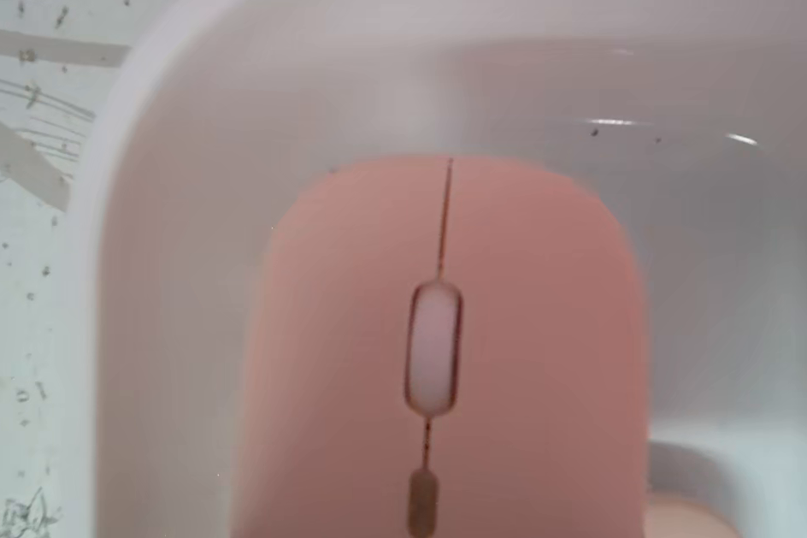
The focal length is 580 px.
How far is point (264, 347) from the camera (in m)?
0.078
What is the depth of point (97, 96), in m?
0.147
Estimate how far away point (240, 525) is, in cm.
7.8
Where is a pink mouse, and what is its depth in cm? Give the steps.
Location: (438, 517)
Opposite edges: (236, 464), (645, 482)
Apparent span = sqrt((645 - 236)^2 + (482 - 464)^2) = 409 px
True span: about 5.5 cm
Depth = focal length * true span / apparent span = 580 * 5.5 / 409 = 7.8 cm
